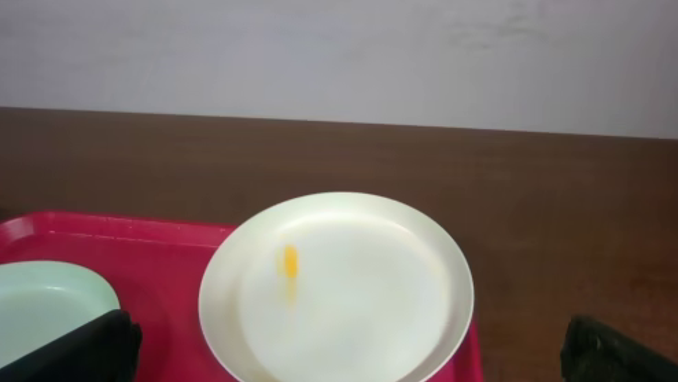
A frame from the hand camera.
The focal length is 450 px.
Which of the spot at pixel (x=655, y=11) and the spot at pixel (x=18, y=17) is the camera farther from?

The spot at pixel (x=18, y=17).

Let me know how far beyond the spot at pixel (x=10, y=307) the spot at pixel (x=575, y=205) sits along the viewing direction. No need to be exact.

I'd say 11 cm.

Depth to the spot at pixel (x=509, y=176), please. No need to be exact.

49 cm or so.

How much farther from the camera is the spot at pixel (x=179, y=161) than the spot at pixel (x=25, y=268)? No need to be exact.

The gap is 19 cm.

